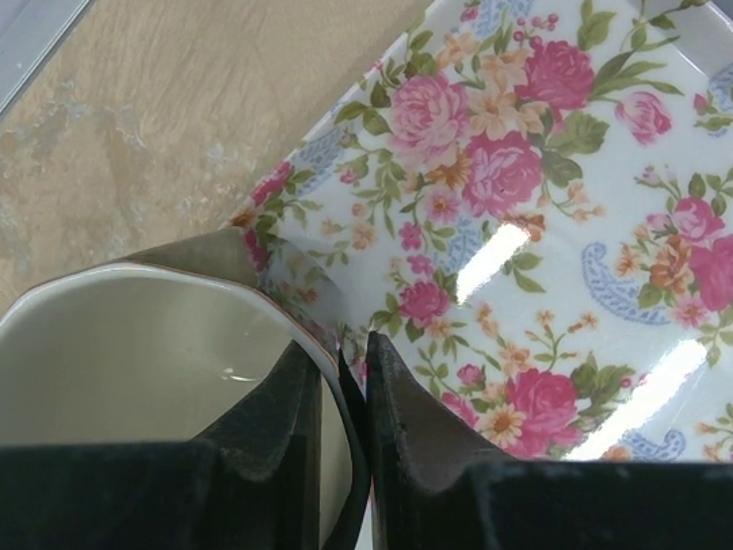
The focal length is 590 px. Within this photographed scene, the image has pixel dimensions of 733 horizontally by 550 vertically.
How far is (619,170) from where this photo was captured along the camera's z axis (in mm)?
213

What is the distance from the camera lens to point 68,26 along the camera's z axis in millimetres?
234

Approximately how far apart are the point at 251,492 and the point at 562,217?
0.636 ft

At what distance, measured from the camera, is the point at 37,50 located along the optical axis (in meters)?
0.237

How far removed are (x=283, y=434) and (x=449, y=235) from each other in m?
0.147

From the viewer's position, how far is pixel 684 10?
200 millimetres

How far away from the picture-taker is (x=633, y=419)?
217 millimetres

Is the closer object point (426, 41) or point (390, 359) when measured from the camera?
point (390, 359)

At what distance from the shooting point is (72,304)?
11.7 centimetres

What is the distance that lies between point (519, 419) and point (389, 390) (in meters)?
0.134

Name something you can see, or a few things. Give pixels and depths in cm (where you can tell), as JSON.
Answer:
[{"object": "dark mug", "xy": [105, 350]}, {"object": "floral tray", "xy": [606, 213], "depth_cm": 21.4}]

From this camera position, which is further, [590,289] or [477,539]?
[590,289]

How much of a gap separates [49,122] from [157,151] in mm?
48

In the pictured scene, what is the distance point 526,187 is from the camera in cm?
21.6

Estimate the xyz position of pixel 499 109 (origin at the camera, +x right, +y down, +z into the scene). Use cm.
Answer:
(4.8, -6.0, 21.5)

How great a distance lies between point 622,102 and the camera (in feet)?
0.694

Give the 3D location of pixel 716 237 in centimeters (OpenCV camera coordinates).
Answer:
(12.4, -1.3, 21.1)

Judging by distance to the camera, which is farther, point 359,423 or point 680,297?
point 680,297
